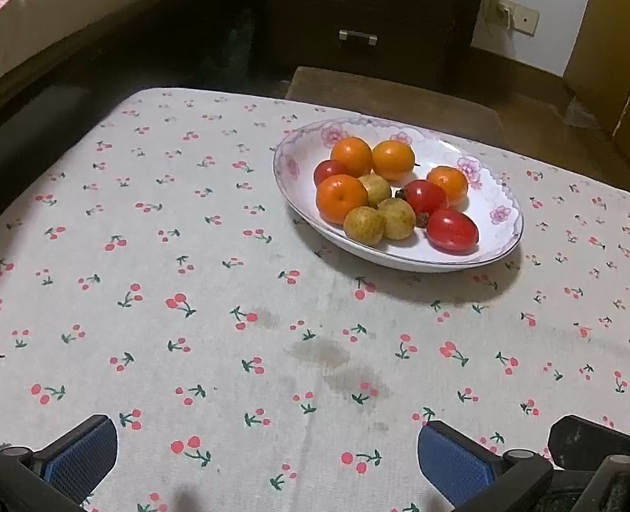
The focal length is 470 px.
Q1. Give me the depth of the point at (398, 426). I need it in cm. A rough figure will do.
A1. 22 centimeters

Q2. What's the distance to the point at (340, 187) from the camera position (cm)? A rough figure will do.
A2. 30 centimeters

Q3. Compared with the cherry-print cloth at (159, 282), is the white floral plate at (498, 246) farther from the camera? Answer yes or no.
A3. Yes

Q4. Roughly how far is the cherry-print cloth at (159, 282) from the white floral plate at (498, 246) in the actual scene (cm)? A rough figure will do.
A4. 22 centimeters

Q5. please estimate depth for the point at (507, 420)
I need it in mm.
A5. 232 millimeters

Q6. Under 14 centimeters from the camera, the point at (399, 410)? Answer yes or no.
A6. No

